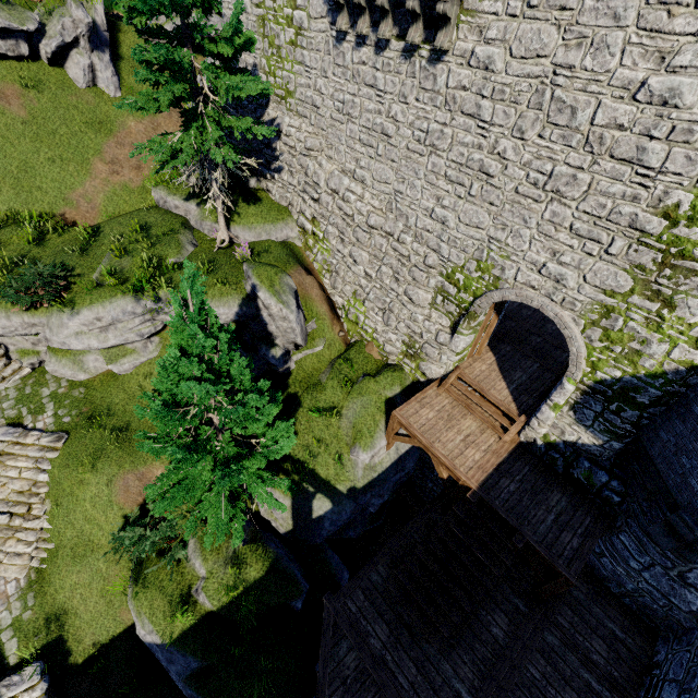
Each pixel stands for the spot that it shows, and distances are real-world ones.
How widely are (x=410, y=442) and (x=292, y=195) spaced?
34.7 ft

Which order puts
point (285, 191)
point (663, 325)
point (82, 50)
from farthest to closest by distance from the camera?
point (82, 50) > point (285, 191) > point (663, 325)

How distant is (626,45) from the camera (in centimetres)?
588

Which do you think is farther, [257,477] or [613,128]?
[257,477]

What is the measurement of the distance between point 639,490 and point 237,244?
50.1 feet

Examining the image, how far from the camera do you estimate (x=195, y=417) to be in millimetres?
7762

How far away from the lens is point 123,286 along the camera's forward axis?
11.7 metres

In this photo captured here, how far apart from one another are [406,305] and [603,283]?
576 centimetres

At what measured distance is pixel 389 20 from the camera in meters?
8.61

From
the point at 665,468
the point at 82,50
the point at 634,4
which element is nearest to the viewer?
the point at 634,4

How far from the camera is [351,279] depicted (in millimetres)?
13492

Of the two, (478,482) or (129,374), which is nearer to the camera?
(478,482)

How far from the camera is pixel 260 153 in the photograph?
48.6 ft

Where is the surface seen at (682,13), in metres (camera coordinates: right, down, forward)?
(5.06, -5.09, 5.30)

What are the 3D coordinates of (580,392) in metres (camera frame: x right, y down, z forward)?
(6.00, 1.12, 9.04)

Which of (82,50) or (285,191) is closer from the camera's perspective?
(285,191)

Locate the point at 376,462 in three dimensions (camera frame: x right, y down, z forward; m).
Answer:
(1.00, 4.08, 12.49)

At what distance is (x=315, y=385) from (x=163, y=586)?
740cm

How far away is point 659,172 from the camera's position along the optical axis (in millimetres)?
6219

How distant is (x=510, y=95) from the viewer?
7469 mm

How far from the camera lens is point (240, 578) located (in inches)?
387

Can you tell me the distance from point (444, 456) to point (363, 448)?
9.38ft

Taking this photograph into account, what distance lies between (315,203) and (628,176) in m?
9.67
